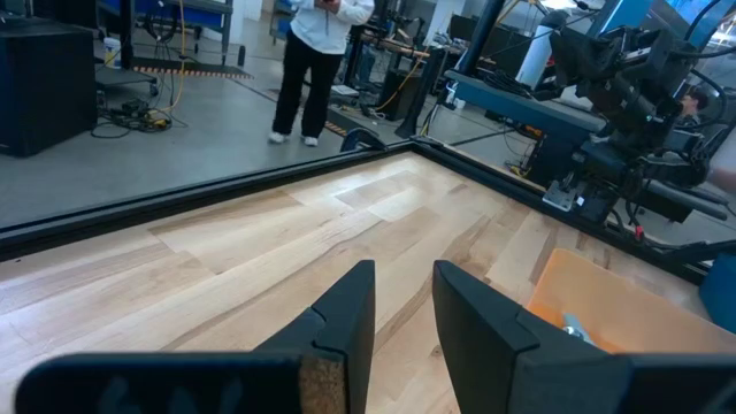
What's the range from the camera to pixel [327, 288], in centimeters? ~34.6cm
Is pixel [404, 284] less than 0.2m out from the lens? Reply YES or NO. NO
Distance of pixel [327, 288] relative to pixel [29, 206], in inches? ~77.6in
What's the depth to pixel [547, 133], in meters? ~1.027m
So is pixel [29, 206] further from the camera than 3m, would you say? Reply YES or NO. NO
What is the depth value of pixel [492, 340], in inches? ~2.6in
